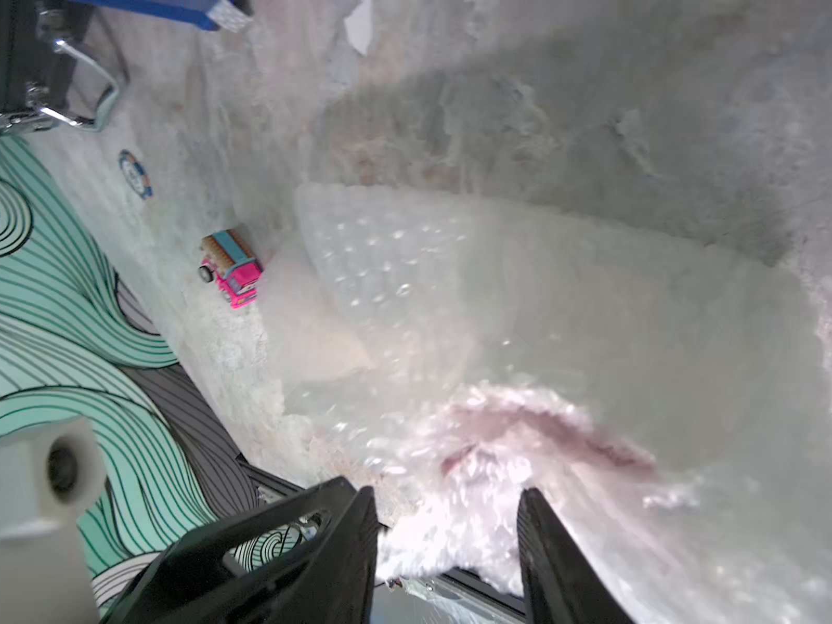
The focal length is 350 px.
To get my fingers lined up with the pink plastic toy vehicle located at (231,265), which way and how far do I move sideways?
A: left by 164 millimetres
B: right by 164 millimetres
A
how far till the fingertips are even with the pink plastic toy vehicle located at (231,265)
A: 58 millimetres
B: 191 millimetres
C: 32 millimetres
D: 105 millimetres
B
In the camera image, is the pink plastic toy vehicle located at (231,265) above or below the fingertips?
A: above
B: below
A
